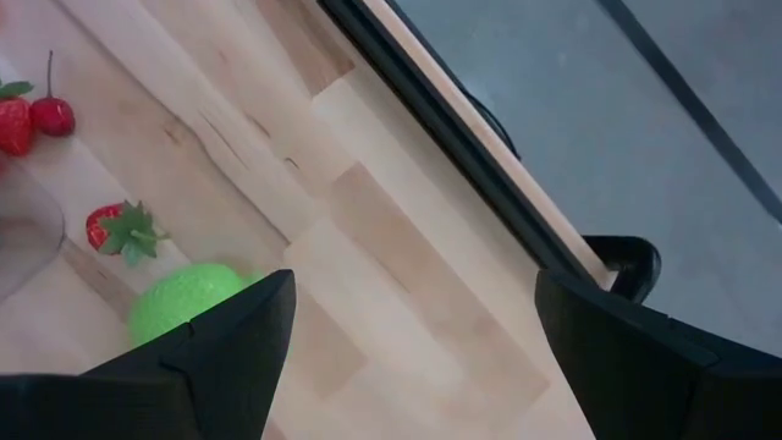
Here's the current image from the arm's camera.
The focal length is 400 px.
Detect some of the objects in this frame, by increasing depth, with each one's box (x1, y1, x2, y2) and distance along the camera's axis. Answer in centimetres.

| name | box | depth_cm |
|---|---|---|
| green fruit | [128, 264, 248, 346] | 21.9 |
| red strawberry | [86, 202, 167, 266] | 23.3 |
| red strawberry | [31, 51, 76, 137] | 23.8 |

